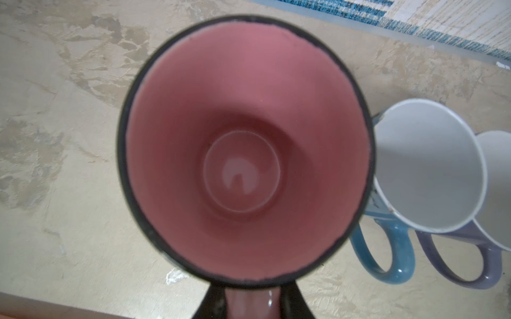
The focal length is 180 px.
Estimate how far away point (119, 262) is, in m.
0.18
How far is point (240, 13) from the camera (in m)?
0.24
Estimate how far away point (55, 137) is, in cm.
19.5
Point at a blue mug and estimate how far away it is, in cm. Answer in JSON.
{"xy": [446, 162], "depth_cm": 13.5}
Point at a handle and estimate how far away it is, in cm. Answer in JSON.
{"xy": [433, 257], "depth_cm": 17.8}
